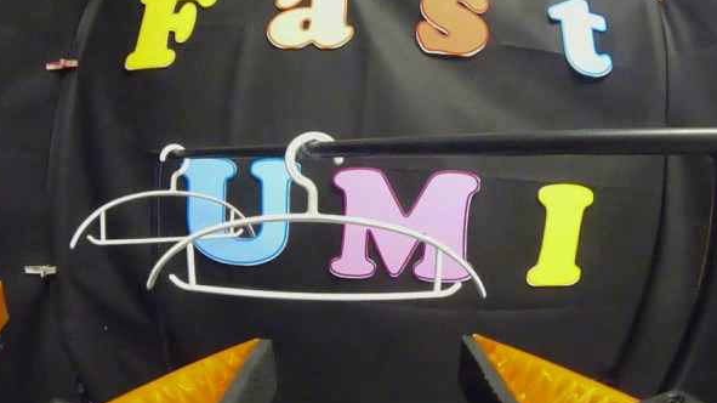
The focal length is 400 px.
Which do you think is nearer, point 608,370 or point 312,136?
point 312,136

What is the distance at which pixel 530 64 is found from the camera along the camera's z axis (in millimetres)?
991

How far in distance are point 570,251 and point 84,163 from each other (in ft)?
4.748

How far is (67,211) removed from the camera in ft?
3.041

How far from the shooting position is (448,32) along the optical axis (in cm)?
99.6

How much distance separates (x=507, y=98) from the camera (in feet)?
3.253

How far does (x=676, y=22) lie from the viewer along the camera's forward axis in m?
0.938

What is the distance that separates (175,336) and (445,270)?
2.671 feet

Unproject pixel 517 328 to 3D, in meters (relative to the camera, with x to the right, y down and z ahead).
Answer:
(0.443, 0.414, 0.982)

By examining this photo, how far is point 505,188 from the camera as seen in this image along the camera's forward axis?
3.210ft

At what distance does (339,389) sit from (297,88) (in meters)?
0.968

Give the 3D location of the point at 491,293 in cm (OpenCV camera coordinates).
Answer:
(35.6, 28.6, 98.2)

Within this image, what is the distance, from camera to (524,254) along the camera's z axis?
3.207 feet

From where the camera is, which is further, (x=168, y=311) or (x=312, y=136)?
(x=168, y=311)

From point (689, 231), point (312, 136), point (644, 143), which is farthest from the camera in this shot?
point (689, 231)

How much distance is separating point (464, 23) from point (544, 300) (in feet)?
3.058

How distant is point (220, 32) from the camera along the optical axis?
3.201 feet

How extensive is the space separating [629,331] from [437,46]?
1.180 m

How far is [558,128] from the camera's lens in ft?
3.229

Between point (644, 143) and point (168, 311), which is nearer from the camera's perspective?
point (644, 143)

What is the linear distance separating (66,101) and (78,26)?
328 mm

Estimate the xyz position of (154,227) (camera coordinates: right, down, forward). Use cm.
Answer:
(-56.4, 9.3, 97.5)

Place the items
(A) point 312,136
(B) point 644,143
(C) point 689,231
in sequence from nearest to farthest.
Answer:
(B) point 644,143 → (A) point 312,136 → (C) point 689,231
